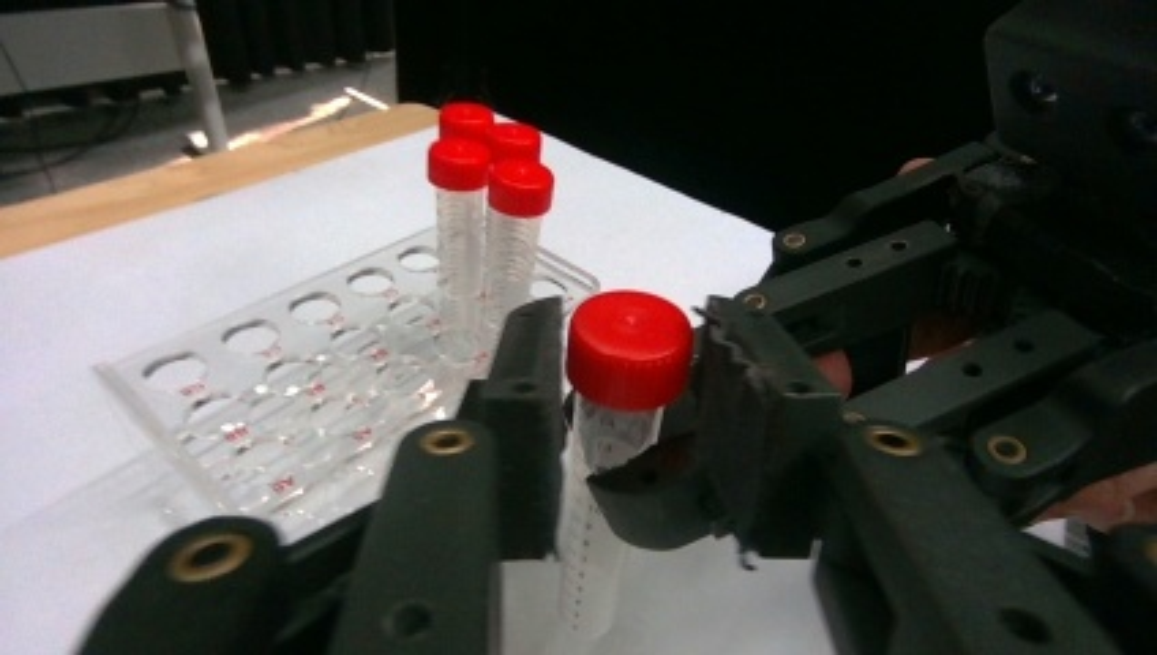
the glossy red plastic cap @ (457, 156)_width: 19 millimetres.
